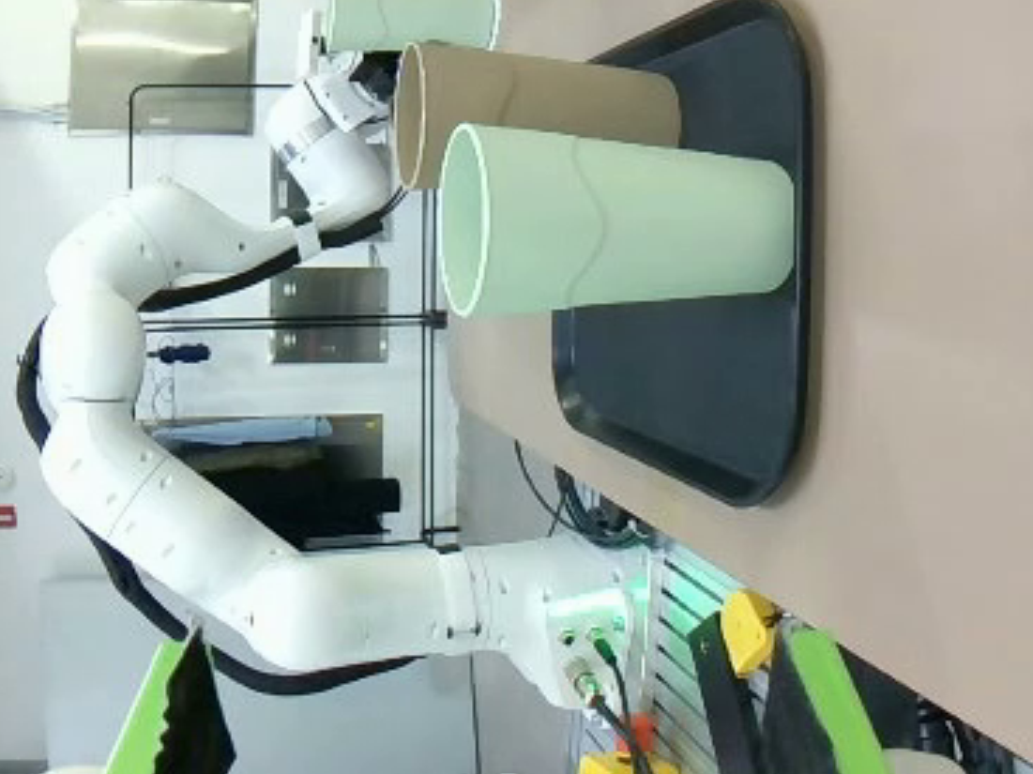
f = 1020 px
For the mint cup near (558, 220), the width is 7.2 cm.
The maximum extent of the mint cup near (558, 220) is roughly 17.1 cm.
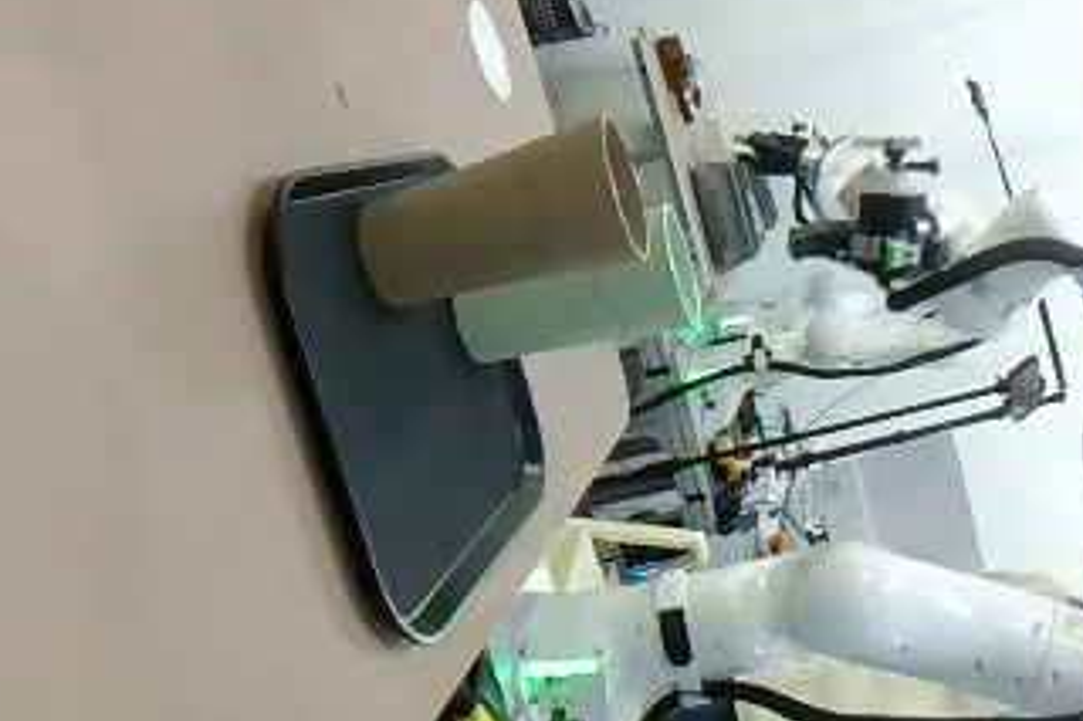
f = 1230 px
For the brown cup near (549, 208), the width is 7.1 cm.
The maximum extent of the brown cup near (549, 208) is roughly 16.1 cm.
